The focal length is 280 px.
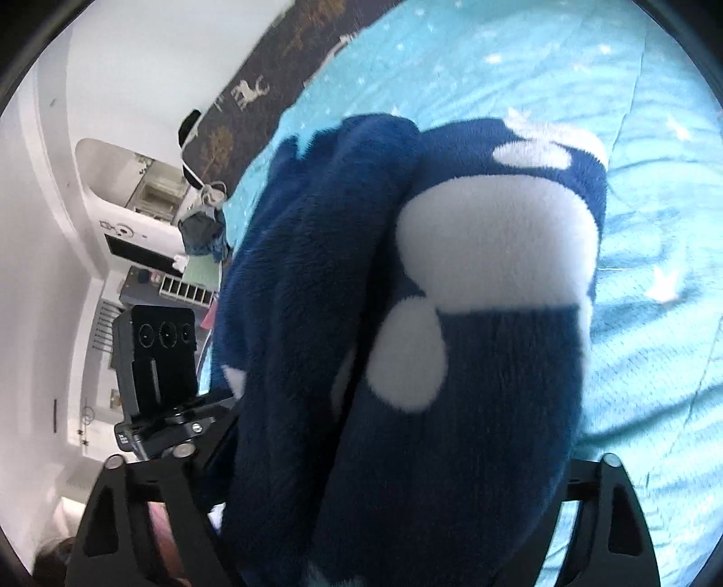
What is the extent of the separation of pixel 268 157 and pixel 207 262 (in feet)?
2.593

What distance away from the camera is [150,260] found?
2977 mm

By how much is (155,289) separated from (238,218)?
3.381 m

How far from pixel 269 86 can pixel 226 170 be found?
565mm

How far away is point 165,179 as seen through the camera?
9.337 feet

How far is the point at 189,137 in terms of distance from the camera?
112.5cm

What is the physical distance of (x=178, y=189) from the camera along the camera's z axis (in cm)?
300.8

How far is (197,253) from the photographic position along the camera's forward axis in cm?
132.0

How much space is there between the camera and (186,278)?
136.6 cm

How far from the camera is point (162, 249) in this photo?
8.927 feet

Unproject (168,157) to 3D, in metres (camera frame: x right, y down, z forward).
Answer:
(-1.392, -1.122, 1.369)

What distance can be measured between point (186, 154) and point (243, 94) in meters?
0.604

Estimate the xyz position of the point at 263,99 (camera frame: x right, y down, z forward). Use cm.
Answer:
(-42.1, -91.2, 84.8)

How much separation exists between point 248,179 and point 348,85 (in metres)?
0.700

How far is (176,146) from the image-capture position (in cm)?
128.6

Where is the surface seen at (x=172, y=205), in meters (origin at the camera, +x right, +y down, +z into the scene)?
(-2.718, -1.567, 3.035)

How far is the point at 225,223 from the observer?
4.154ft
